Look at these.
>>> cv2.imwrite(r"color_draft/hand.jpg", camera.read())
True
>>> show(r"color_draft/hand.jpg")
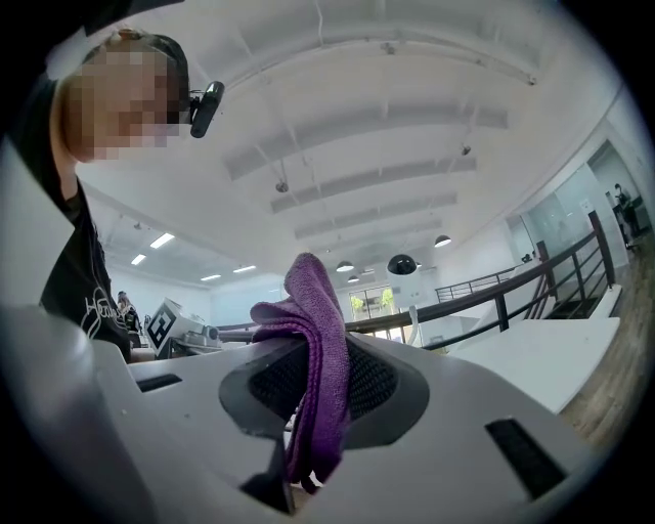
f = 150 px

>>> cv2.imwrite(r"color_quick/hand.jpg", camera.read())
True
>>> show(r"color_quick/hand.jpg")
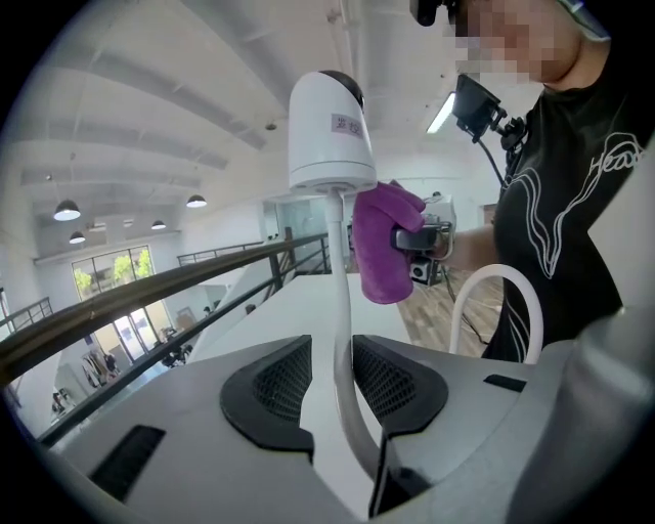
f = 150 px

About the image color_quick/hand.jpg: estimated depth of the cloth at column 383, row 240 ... 0.15m
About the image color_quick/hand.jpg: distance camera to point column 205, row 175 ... 4.15m
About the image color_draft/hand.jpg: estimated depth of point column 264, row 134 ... 2.03m
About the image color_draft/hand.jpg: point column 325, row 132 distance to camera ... 2.23m
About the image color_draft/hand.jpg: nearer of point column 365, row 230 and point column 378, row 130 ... point column 378, row 130
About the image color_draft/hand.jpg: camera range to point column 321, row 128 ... 2.15m
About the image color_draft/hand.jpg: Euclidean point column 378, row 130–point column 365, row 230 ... 3.64m
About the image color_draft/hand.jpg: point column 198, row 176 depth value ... 2.04m
